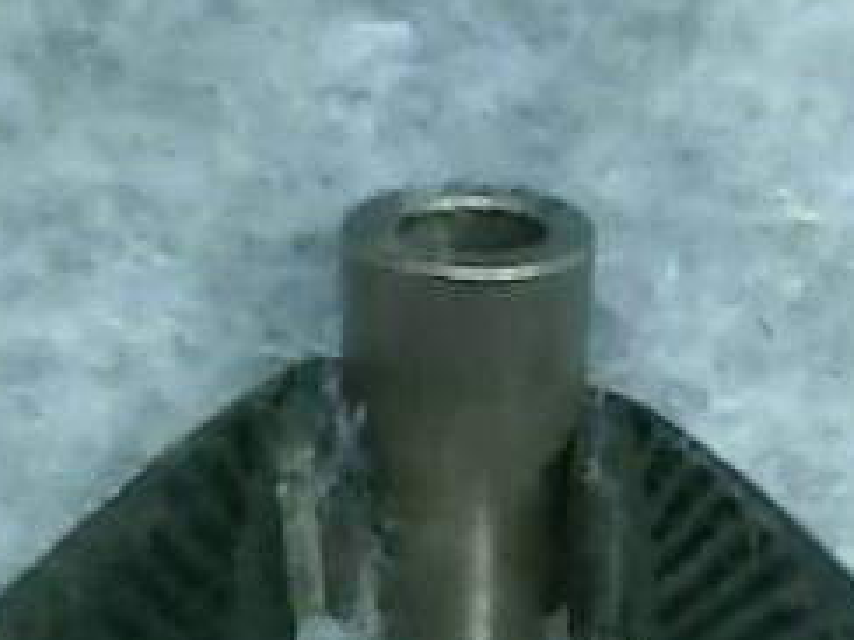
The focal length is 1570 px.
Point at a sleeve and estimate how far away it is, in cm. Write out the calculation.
Location: (460, 431)
Edge pixels: (285, 438), (600, 438)
Apparent size = 600 - 285 = 315 px
Physical size ~ 2.3 cm
Distance from the camera = focal length * physical size / apparent size = 1570 * 2.3 / 315 = 11.5 cm
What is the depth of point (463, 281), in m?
0.106
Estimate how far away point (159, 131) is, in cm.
11.8
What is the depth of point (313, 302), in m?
0.122
